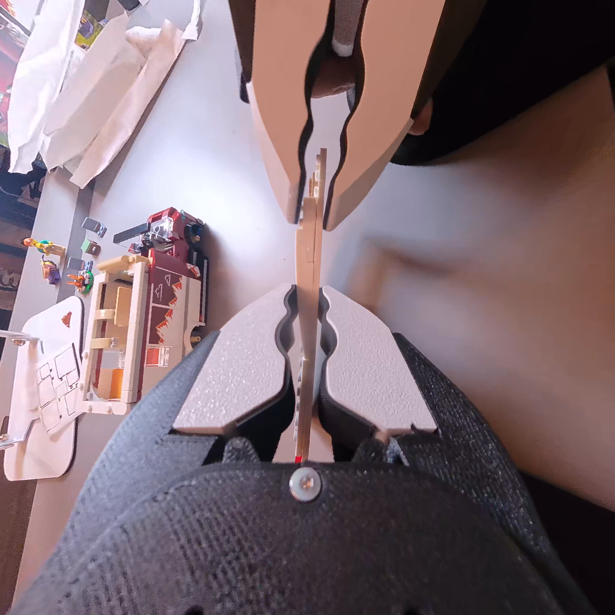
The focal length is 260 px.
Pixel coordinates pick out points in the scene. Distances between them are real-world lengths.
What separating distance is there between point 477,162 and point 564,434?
0.168 m

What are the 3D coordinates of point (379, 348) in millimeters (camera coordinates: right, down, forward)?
(25, 14, 89)

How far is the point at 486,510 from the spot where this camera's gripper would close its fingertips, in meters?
0.112

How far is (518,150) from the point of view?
16.4 cm

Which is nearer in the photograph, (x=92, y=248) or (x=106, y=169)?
(x=92, y=248)

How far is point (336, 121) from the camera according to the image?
0.228 metres

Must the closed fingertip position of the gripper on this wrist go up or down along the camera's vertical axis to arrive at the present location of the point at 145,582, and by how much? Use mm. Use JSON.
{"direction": "down", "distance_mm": 50}

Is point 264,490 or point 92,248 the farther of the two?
point 92,248

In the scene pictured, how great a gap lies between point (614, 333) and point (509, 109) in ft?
0.472

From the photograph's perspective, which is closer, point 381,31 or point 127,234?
point 381,31

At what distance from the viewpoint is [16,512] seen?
0.330m

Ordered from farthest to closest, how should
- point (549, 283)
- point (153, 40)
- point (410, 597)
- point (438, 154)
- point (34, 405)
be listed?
point (153, 40), point (34, 405), point (438, 154), point (549, 283), point (410, 597)

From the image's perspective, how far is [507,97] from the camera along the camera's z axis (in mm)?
158

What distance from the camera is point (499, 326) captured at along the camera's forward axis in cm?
15.2

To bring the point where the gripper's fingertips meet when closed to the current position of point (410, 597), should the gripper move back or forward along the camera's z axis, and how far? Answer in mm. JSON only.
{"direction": "back", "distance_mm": 107}

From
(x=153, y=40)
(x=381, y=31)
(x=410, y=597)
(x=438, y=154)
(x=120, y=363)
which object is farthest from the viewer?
(x=153, y=40)

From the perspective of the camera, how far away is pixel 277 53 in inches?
3.78

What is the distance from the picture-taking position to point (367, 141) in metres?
0.105

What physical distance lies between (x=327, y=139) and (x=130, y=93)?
328 millimetres

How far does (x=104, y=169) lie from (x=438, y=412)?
535 mm

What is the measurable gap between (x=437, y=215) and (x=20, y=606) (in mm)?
222

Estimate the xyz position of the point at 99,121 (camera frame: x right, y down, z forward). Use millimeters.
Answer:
(-306, -273, 379)

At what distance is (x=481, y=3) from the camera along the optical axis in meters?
0.088

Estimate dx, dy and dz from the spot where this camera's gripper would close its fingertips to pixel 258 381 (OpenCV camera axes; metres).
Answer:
(-0.014, 0.031, -0.069)

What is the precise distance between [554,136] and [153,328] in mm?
299

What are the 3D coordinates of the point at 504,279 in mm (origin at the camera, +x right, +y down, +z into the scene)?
(118, -17, 155)

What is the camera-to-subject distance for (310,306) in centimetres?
12.8
